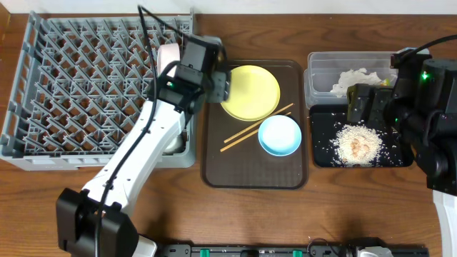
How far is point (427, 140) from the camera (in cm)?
40.2
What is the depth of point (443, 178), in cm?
38.2
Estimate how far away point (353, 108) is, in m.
0.545
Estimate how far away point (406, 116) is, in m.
0.483
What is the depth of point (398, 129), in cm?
49.2
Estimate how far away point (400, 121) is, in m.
0.481
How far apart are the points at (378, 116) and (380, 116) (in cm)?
0.3
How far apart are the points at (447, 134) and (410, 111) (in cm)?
7.2
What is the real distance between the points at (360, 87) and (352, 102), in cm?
2.9
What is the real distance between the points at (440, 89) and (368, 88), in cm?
13.4
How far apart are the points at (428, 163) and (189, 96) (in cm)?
34.1
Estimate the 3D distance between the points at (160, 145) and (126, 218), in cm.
12.3
